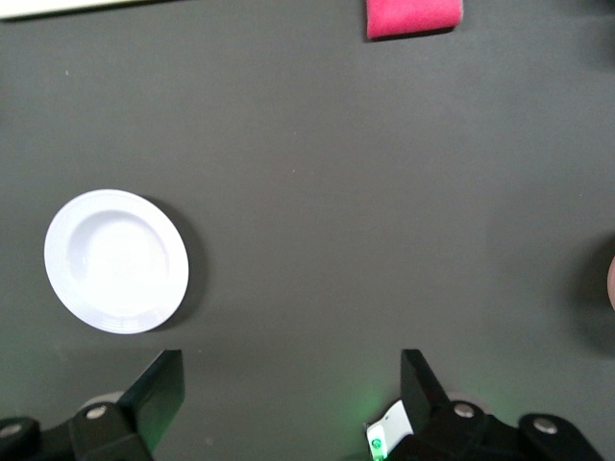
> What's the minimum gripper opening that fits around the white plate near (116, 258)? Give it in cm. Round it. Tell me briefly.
The true width of the white plate near (116, 258) is 22 centimetres.
